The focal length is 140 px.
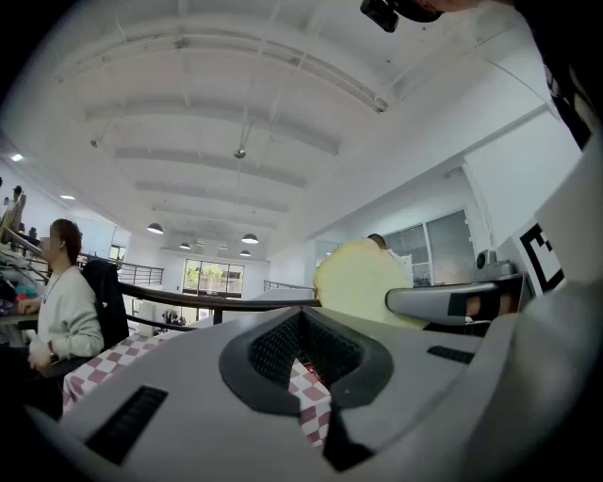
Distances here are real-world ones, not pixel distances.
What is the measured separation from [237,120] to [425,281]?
4729 millimetres

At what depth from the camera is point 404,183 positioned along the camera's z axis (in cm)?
133.5

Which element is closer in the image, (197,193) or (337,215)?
(337,215)

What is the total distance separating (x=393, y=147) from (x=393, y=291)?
2108mm

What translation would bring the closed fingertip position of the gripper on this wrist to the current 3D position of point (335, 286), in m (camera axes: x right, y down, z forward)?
(0.032, 0.001, 0.046)

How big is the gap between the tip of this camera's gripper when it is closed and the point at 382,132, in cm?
246.9

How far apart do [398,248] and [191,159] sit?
5.44 meters

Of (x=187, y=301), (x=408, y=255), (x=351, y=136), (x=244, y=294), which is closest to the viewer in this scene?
(x=187, y=301)

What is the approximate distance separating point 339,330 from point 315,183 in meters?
3.54

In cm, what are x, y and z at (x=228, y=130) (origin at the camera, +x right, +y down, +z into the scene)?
(-134.4, -203.0, 207.9)

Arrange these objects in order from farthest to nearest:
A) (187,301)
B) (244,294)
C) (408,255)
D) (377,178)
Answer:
(244,294), (408,255), (377,178), (187,301)

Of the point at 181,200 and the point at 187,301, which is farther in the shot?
the point at 181,200

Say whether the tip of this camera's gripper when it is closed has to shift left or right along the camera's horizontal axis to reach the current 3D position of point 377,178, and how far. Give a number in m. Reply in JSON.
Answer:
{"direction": "right", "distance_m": 1.013}

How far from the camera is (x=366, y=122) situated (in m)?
1.88

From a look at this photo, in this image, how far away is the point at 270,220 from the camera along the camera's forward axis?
5397mm

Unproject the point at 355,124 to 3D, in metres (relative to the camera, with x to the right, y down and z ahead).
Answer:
(0.932, -1.968, 1.948)

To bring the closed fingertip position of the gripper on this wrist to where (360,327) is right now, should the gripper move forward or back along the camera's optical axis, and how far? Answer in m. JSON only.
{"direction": "back", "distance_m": 0.043}

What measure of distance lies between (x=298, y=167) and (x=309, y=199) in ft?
2.69

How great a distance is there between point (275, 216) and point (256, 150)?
2696 mm

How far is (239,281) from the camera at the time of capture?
5971 mm

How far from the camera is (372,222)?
145.88 inches

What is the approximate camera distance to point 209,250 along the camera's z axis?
5.65 meters

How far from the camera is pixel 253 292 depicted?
593.4cm

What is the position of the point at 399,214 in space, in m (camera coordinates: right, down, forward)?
(2.423, -0.626, 3.050)

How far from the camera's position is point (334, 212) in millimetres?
2519

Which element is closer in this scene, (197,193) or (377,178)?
(377,178)

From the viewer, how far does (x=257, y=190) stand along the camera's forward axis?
3870mm
